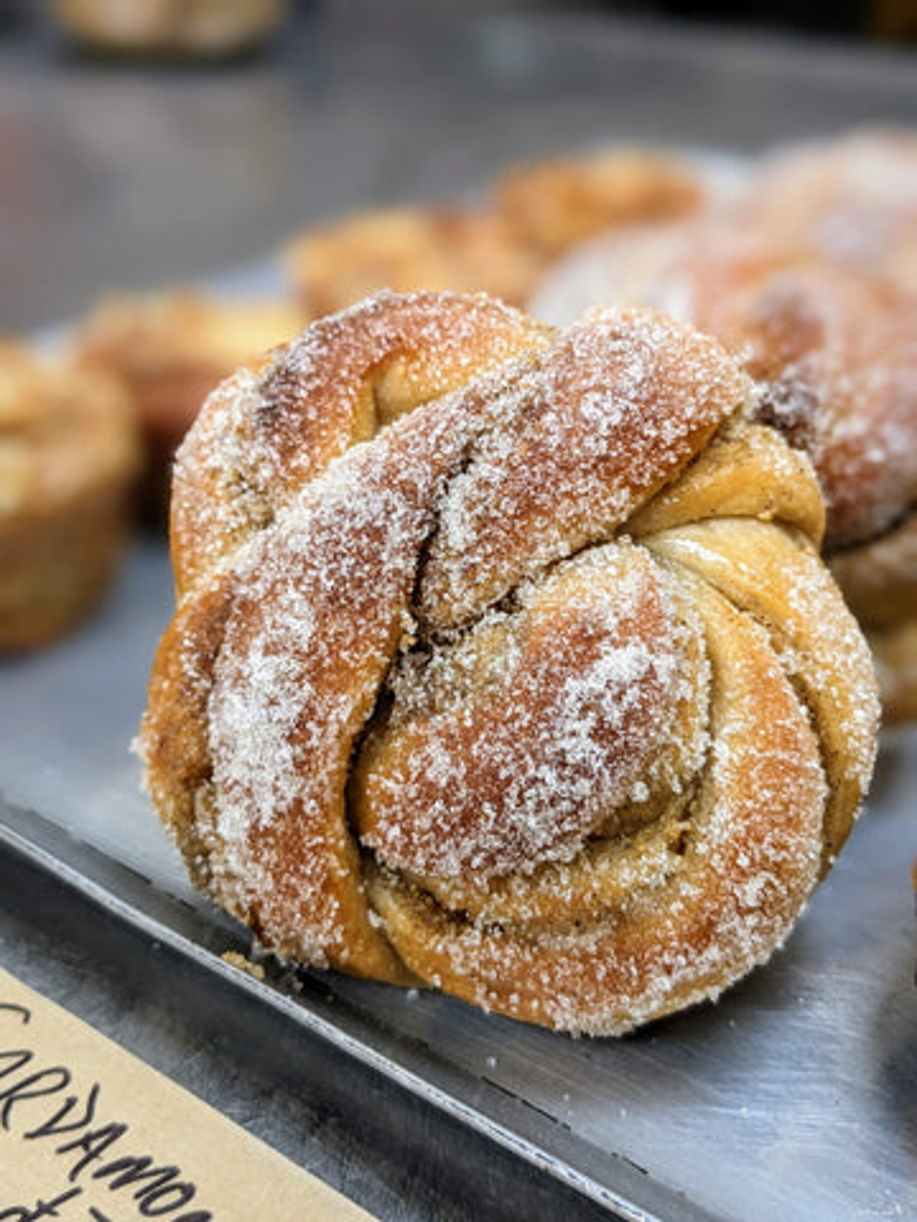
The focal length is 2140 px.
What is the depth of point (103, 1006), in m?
0.29
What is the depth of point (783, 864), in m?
0.28
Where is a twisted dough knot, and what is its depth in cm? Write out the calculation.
Pixel: (505, 660)
Endpoints: (255, 370), (760, 961)
Size in the image = sqrt((760 - 255)^2 + (961 - 370)^2) = 777 px
Physical size ≈ 10.0 cm
Depth = focal length * physical size / size in the image = 2140 * 10.0 / 777 = 27.5 cm
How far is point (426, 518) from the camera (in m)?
0.27
